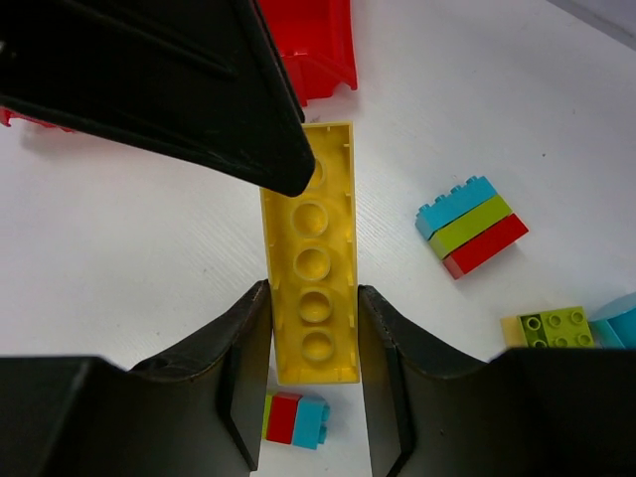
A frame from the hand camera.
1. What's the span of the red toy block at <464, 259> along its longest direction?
I make the red toy block at <464, 259> about 6.8 centimetres.
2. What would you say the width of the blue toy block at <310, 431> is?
About 2.3 centimetres, judging by the image.
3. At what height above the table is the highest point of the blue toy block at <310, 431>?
It reaches 3.1 centimetres.
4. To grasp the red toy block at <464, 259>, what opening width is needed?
I'd estimate 1.8 centimetres.
